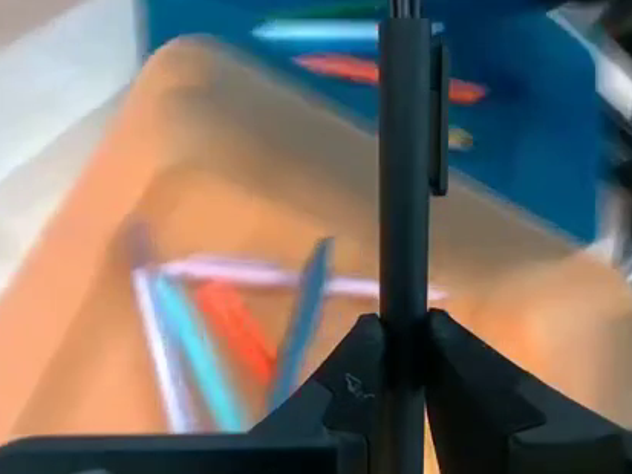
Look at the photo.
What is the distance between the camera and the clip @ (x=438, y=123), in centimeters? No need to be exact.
It's roughly 10 centimetres from the lens.
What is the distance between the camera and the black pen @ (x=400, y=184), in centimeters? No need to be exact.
The camera is 9 centimetres from the black pen @ (x=400, y=184).
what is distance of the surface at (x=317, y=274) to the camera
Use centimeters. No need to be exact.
That's 24 centimetres.
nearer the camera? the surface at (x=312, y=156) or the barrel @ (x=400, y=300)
Looks like the barrel @ (x=400, y=300).
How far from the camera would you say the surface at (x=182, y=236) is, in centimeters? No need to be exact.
About 23 centimetres.
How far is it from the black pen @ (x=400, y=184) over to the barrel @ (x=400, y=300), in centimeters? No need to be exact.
Close to 2 centimetres.
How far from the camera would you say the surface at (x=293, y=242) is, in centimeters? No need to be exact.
I'd estimate 25 centimetres.
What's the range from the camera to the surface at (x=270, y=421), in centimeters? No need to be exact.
6 centimetres, roughly.
